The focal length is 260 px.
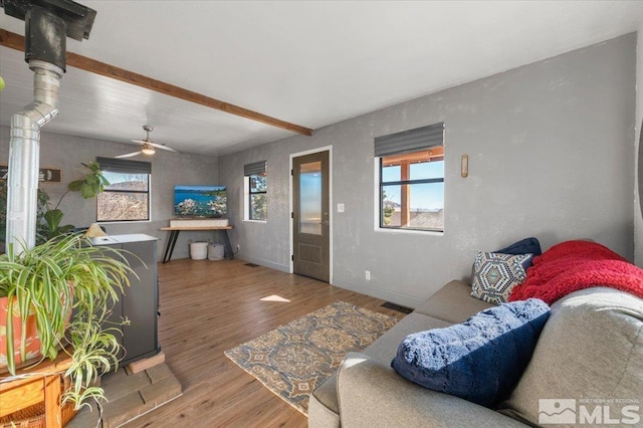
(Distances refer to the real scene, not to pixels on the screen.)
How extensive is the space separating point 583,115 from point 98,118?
213 inches

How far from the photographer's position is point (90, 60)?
2.20m

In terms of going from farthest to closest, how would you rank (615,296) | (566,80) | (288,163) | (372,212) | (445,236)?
(288,163), (372,212), (445,236), (566,80), (615,296)

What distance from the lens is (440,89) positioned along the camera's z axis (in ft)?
9.11

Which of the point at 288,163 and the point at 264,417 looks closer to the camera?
the point at 264,417

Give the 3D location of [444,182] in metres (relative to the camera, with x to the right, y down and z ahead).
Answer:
(1.32, -0.34, 2.81)

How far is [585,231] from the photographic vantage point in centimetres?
206

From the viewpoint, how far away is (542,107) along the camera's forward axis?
223 cm

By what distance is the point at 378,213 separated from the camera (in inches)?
135

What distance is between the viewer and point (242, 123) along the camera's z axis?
12.8ft

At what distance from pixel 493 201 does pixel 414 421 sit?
237 centimetres

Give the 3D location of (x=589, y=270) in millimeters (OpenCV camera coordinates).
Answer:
(1042, 221, 1020)

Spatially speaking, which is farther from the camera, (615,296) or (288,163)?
(288,163)

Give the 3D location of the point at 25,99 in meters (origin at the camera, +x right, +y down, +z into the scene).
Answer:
(-3.44, -1.32, 3.04)

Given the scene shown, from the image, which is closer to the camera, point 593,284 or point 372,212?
point 593,284

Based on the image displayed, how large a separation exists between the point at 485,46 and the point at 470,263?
6.29 feet

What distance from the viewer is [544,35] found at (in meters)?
1.90

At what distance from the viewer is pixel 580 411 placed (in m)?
0.59

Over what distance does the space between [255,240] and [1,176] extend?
154 inches

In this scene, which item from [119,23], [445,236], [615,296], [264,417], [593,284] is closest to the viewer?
[615,296]

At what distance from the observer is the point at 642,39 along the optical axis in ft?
5.63

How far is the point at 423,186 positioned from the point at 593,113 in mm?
1492

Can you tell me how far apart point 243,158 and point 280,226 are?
1.94 meters
